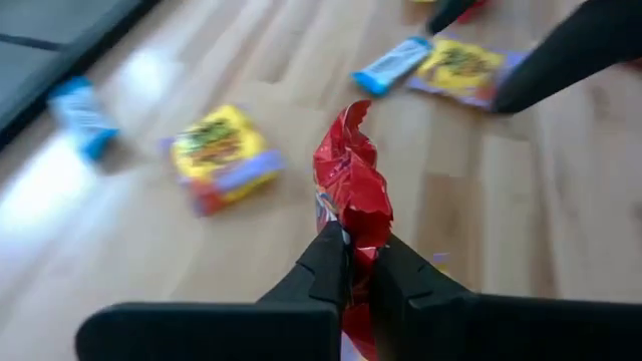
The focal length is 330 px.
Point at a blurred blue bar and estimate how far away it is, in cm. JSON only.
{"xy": [82, 118], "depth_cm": 25.4}
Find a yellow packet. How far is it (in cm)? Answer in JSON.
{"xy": [464, 73], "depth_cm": 27.7}
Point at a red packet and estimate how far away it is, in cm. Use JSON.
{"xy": [349, 186], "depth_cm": 9.4}
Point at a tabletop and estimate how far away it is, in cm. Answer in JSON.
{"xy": [251, 255], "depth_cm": 20.7}
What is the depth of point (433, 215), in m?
0.221
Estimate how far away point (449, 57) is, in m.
0.291
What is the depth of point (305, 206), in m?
0.227
